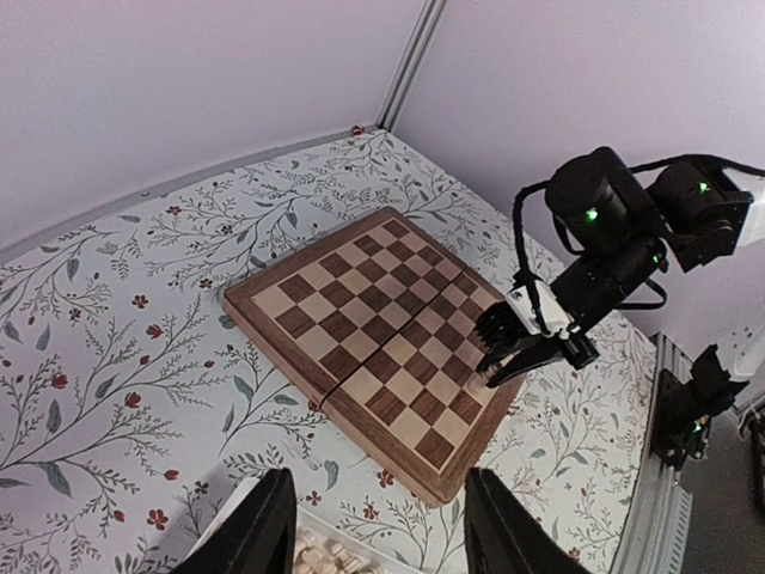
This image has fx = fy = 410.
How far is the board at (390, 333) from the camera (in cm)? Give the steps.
Physical size ~ 28.4 cm
Edges: (300, 251), (495, 429)
Apparent size = sqrt((495 - 300)**2 + (429 - 251)**2) = 264 px
Distance = focal length * physical size / apparent size = 410 * 28.4 / 264 = 44.1 cm
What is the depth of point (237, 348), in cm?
37.2
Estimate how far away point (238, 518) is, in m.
0.068
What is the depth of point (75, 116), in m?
0.332
